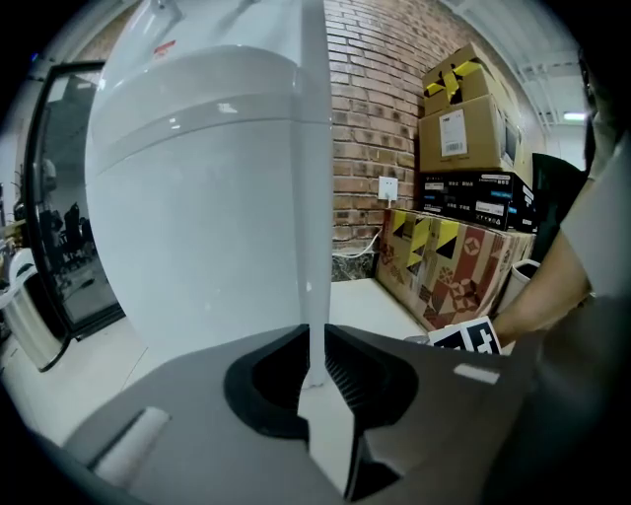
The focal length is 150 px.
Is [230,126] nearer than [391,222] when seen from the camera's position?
Yes

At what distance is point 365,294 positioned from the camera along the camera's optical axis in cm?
52.8

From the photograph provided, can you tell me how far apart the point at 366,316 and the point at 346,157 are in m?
0.540

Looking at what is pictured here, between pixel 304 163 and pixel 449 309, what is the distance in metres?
0.428

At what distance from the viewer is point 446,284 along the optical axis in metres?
0.286

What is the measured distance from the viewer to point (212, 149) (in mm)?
88

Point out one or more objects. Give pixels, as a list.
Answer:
- cabinet door (313, 246)

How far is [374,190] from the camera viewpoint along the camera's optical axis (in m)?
0.524

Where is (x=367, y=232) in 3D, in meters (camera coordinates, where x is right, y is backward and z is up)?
(0.212, -0.579, 0.077)

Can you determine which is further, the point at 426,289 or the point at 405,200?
the point at 405,200

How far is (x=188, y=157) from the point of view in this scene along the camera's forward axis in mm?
85

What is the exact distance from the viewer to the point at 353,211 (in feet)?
1.780

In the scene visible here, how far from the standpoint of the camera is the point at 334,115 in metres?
0.412

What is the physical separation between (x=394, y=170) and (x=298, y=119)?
57.0 centimetres

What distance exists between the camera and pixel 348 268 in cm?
59.8

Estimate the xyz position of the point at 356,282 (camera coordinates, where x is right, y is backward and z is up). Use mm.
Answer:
(174, -600, -130)

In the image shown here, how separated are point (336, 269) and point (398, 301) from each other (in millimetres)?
262
